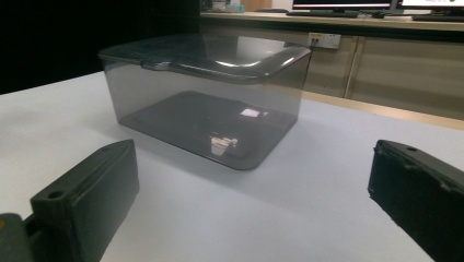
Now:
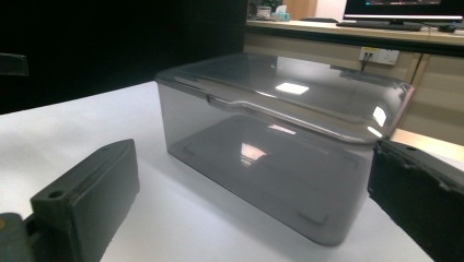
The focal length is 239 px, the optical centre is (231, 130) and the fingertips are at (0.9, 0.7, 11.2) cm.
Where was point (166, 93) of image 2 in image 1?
[110, 66]
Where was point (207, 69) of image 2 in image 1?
[145, 44]
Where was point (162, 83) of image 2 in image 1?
[104, 57]
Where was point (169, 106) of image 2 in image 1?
[113, 78]
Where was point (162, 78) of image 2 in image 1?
[104, 53]
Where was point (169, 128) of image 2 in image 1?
[116, 100]
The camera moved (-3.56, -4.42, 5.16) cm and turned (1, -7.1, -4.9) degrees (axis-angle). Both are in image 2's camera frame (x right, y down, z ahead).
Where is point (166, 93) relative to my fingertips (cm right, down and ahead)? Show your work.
In image 1: (110, 66)
Lens distortion: small
Without the rotation = (110, 66) rotated by (-1, 7.1, 4.9) degrees = (151, 65)
Disparity in y = 65 - 93 = -28 px
Pixels from centre = 65 - 130 = -65 px
Depth = (focal length * move down - pixels from centre * move ahead) / disparity = (239 * (-4.42) - (-65) * 5.16) / (-28) = (-1056.38 - (-335.4)) / (-28) = -720.98 / (-28) = 25.7 cm
Right of the camera = (x - centre x) * depth / focal length = (166 - 231) * 25.7 / 239 = -7.0 cm
Down from the camera = (y - centre y) * depth / focal length = (93 - 130) * 25.7 / 239 = -4.0 cm
From the fingertips = (right, down, depth) - fingertips = (-7.0, -4.0, 25.7) - (0.9, 0.7, 11.2) = (-7.9, -4.7, 14.5) cm
Between the fingers? no
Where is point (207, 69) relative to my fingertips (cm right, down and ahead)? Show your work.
In image 1: (145, 44)
Lens distortion: small
Without the rotation = (145, 44) rotated by (-1, 7.1, 4.9) degrees = (185, 46)
Disparity in y = 46 - 69 = -23 px
Pixels from centre = 46 - 130 = -84 px
Depth = (focal length * move down - pixels from centre * move ahead) / disparity = (239 * (-4.42) - (-84) * 5.16) / (-23) = (-1056.38 - (-433.44)) / (-23) = -622.94 / (-23) = 27.1 cm
Right of the camera = (x - centre x) * depth / focal length = (207 - 231) * 27.1 / 239 = -2.7 cm
Down from the camera = (y - centre y) * depth / focal length = (69 - 130) * 27.1 / 239 = -6.9 cm
From the fingertips = (right, down, depth) - fingertips = (-2.7, -6.9, 27.1) - (0.9, 0.7, 11.2) = (-3.6, -7.6, 15.9) cm
Between the fingers? no
